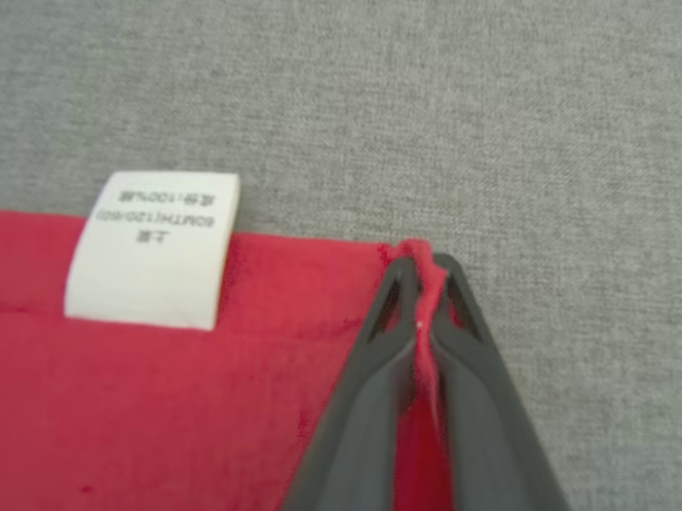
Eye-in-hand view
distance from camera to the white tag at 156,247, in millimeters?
Estimated at 97 mm.
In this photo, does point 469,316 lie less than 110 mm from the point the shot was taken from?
Yes.
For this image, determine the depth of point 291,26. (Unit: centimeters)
Roughly 12.6 cm from the viewpoint.
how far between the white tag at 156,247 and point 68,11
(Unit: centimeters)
Somewhere around 7.9 cm.
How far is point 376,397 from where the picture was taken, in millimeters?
About 71 mm.
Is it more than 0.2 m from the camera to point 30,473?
No.
